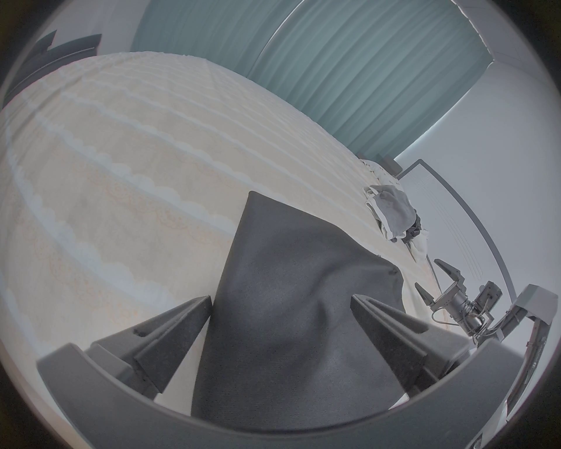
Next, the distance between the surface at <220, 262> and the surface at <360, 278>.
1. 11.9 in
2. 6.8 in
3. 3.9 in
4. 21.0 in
2.
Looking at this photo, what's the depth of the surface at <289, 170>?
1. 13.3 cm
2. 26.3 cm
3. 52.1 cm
2.
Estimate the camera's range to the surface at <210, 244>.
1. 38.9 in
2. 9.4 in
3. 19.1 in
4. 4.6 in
4.
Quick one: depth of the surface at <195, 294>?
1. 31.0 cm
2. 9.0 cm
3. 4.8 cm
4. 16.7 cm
2.
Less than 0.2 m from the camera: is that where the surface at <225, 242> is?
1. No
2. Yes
2.
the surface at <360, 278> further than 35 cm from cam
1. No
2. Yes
1.
